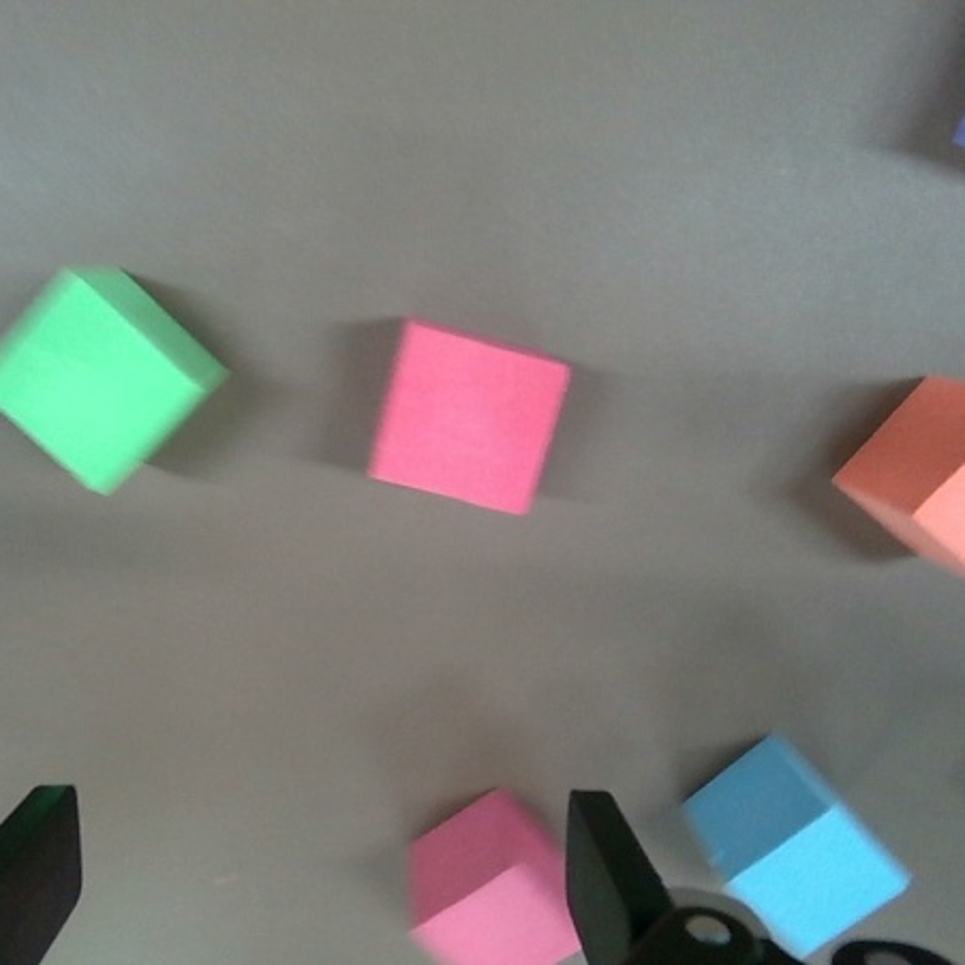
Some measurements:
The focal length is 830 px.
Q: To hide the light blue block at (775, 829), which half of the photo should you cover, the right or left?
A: Right.
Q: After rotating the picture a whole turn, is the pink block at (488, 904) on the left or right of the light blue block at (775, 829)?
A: Left.
